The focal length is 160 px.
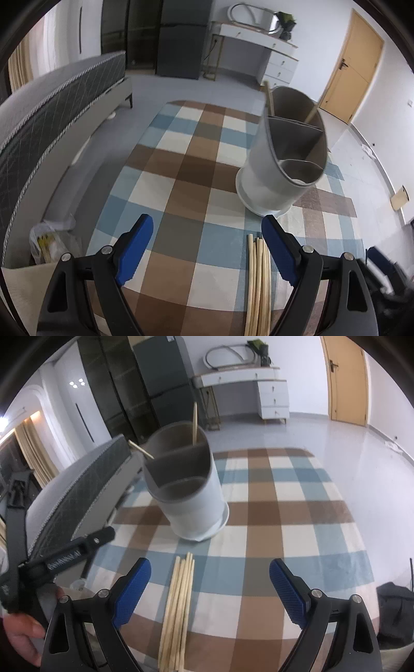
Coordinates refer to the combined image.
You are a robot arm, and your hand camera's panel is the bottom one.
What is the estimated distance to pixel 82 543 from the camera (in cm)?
10.7

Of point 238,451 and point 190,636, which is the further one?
point 238,451

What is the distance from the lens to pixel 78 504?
60.6 cm

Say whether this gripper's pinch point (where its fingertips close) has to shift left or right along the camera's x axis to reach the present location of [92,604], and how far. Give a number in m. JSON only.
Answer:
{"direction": "left", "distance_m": 0.062}

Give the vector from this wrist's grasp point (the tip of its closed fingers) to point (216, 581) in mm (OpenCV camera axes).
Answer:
(7, 63, 96)

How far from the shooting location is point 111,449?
830mm

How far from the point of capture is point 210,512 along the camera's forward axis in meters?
0.242

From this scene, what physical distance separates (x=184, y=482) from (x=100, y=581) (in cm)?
27.7

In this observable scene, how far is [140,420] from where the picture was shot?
5.224ft

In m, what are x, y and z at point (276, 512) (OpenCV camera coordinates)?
(0.126, -0.006, 0.288)

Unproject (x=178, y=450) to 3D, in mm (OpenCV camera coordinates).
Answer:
(-49, -99, 223)

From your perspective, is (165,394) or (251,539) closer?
(251,539)

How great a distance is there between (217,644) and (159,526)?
256mm

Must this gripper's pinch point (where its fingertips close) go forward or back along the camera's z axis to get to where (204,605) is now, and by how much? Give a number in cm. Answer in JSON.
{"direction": "forward", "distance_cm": 7.4}

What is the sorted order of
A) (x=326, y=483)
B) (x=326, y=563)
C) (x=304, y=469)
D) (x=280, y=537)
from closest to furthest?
(x=326, y=563), (x=280, y=537), (x=326, y=483), (x=304, y=469)

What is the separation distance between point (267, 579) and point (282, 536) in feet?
0.265

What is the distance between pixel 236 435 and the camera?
1.470m

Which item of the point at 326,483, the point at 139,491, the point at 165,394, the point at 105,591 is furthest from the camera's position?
the point at 165,394

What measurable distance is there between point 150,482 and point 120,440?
992mm

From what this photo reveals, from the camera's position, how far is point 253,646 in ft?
0.484

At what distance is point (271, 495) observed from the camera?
1.046 feet

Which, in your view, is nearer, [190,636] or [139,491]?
[190,636]

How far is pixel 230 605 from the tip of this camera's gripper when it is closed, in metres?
0.115

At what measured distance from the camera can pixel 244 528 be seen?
27.9 centimetres

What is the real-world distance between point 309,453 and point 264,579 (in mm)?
416

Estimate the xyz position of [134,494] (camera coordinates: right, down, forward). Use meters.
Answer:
(-0.239, -0.064, 0.449)

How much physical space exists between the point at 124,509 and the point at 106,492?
1.765ft
